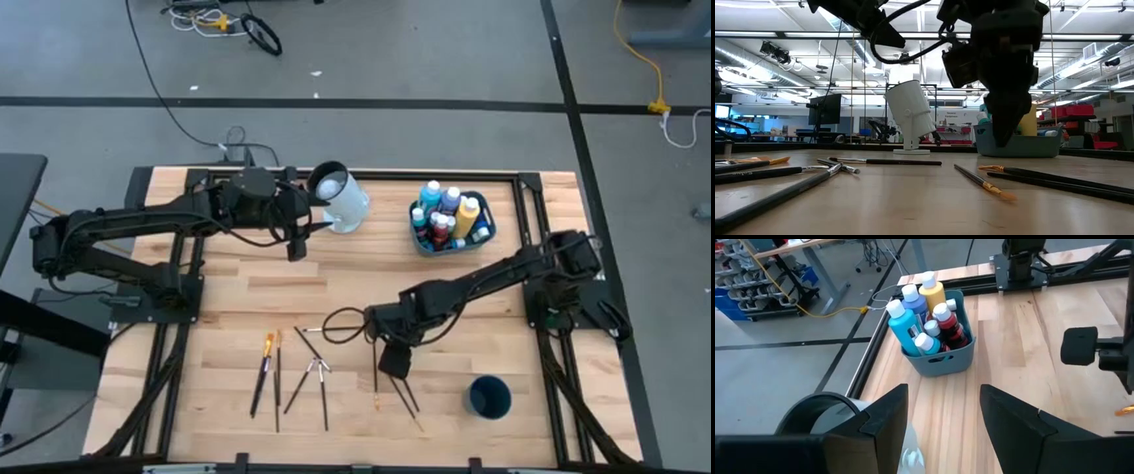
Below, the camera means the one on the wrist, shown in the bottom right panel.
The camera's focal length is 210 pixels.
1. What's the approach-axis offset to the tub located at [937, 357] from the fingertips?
266 mm
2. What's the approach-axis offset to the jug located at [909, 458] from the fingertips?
87 mm
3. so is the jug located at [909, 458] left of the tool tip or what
yes
